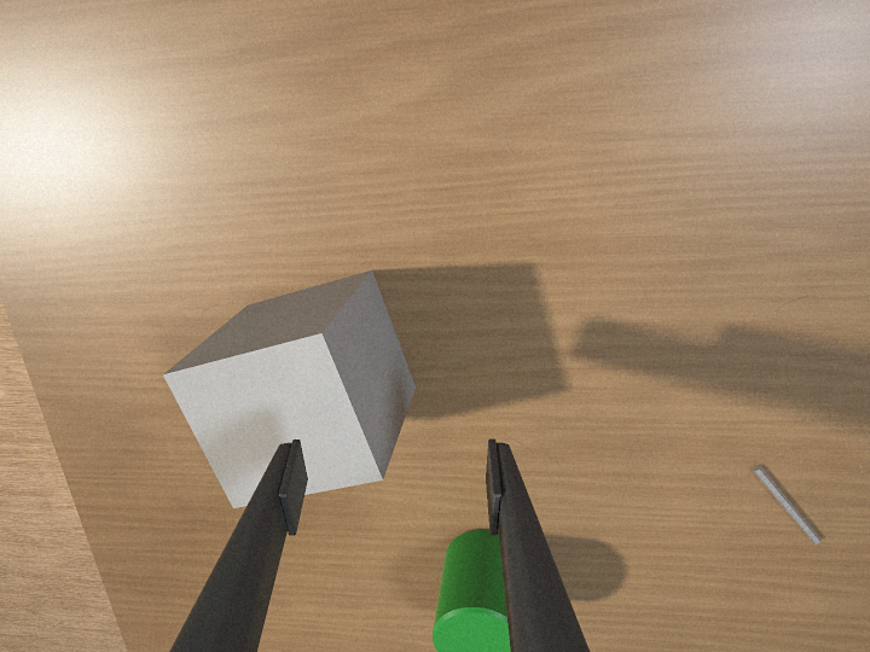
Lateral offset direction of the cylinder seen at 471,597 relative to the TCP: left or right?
Right, as far as I can tell.
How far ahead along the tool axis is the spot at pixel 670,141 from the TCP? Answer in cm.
About 7.2 cm, forward only.
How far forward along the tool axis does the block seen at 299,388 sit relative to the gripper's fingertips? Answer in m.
Around 0.020 m forward.
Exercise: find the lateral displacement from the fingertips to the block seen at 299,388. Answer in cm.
Something like 2.6 cm left.
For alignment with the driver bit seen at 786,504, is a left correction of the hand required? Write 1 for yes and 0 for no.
0
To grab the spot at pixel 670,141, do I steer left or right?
Going by the photo, right.
